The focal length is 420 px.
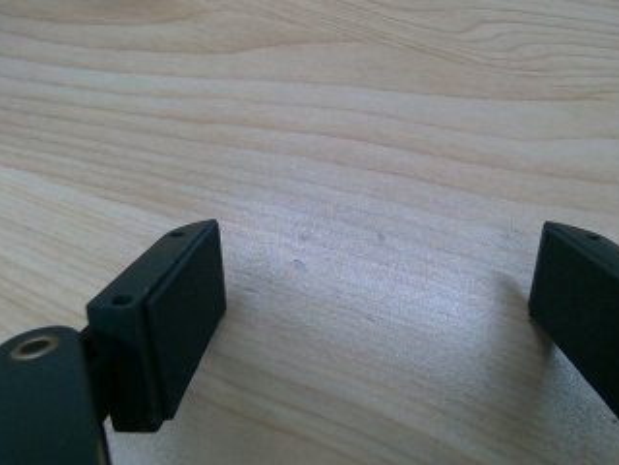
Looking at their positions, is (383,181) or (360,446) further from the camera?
(383,181)

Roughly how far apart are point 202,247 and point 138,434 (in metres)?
0.042

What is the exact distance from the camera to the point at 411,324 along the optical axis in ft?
0.321

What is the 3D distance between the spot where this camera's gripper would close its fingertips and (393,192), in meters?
0.021

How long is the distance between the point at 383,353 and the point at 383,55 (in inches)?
3.92

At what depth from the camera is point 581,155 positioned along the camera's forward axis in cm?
11.7

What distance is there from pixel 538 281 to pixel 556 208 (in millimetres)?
33

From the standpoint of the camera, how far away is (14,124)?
136 millimetres

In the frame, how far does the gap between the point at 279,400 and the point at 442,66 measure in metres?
0.114

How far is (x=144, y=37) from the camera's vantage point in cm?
15.2

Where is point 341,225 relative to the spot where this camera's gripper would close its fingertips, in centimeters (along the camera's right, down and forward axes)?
(-0.9, -1.0, 0.0)

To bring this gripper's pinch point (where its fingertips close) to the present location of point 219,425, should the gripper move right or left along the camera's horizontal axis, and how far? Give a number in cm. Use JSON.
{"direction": "left", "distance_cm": 3.7}

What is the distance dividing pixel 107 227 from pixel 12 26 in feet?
0.324

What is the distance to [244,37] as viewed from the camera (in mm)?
149

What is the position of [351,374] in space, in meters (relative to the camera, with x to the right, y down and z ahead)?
(0.010, 0.032, 0.094)

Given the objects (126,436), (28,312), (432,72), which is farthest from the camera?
(432,72)

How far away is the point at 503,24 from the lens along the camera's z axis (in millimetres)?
145

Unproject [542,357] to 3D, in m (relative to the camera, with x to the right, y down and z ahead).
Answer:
(0.053, 0.029, 0.092)

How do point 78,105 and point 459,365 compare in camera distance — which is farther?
point 78,105

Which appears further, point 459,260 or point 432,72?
point 432,72

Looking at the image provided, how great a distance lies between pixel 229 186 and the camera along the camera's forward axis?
120mm

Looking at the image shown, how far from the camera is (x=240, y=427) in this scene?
0.090m

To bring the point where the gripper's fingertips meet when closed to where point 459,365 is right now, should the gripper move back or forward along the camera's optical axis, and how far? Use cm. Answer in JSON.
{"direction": "back", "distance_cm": 1.9}

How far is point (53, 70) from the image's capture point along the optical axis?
0.147m

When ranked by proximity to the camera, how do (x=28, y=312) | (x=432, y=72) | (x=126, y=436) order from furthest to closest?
(x=432, y=72) → (x=28, y=312) → (x=126, y=436)

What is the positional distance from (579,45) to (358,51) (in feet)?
0.253

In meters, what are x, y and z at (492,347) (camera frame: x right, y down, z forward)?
(0.042, 0.027, 0.094)
